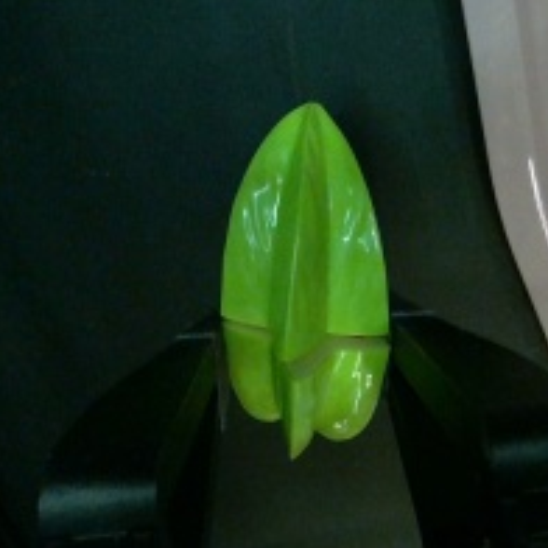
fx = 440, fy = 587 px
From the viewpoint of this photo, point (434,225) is 0.143 metres away.
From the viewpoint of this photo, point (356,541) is 0.205 metres away.
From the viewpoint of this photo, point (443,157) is 0.134 metres away.
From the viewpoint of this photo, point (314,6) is 0.128 metres away.
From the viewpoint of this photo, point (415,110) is 0.132 metres away.
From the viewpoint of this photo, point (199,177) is 0.157 metres away.
